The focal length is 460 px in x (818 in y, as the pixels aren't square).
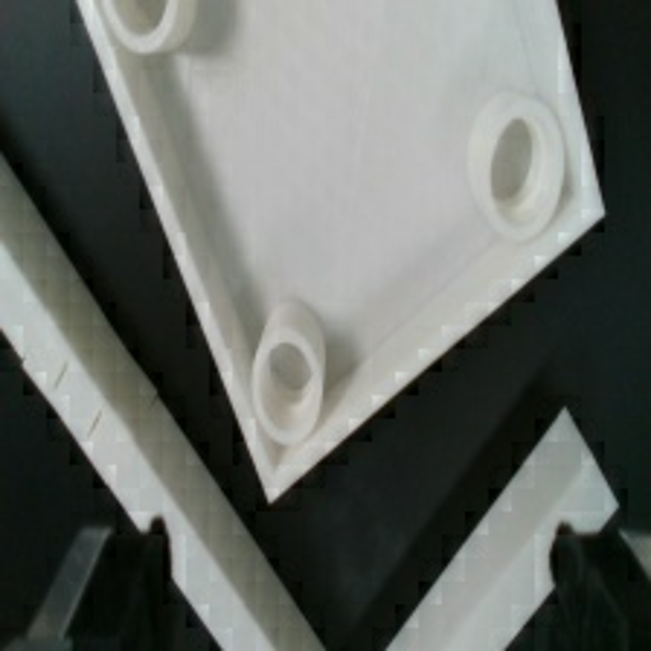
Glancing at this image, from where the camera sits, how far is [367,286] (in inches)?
8.98

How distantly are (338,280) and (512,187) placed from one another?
8.5 cm

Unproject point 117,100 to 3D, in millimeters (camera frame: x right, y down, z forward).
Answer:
(-87, -51, 189)

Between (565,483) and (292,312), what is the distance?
5.41 inches

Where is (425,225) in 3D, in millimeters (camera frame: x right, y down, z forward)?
(46, -26, 221)

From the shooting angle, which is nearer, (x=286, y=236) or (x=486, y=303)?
(x=486, y=303)

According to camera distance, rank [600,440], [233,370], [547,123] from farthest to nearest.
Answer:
[600,440] → [233,370] → [547,123]

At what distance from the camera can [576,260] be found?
22.2 centimetres

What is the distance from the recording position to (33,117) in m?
0.222

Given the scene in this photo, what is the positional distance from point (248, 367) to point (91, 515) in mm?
111

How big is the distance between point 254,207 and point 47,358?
0.104 metres

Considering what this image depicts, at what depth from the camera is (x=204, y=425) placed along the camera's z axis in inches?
9.74

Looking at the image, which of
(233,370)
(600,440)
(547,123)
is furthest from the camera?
(600,440)

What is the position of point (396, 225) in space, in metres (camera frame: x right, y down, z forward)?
(0.032, -0.026, 0.222)

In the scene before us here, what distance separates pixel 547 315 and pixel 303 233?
0.123 meters

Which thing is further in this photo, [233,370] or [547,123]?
[233,370]

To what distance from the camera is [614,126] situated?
210mm

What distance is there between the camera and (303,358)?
0.234 m

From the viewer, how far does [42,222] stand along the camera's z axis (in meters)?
0.230

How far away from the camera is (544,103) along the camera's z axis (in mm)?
200

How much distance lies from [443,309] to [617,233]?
86mm

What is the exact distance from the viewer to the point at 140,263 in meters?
0.233

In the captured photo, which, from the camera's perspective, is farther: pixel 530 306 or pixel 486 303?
pixel 530 306
